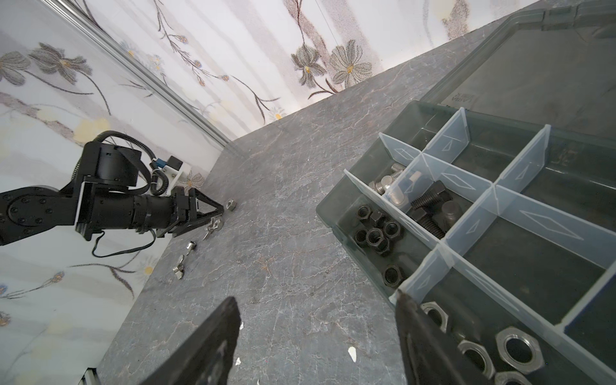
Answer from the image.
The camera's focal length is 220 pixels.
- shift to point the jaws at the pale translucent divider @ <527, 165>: Right 18.5cm, up 1.7cm
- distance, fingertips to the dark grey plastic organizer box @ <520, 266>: 19.4cm
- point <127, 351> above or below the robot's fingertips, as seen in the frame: Below
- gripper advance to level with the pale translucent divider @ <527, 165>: 11.2cm
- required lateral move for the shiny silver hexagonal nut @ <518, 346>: Right
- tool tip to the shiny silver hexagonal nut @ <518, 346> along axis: 2.8cm
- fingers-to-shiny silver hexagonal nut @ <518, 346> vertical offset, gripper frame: Down 8.3cm
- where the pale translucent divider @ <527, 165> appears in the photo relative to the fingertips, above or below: Above
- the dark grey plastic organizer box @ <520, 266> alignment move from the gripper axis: Right 17.3cm, down 5.2cm
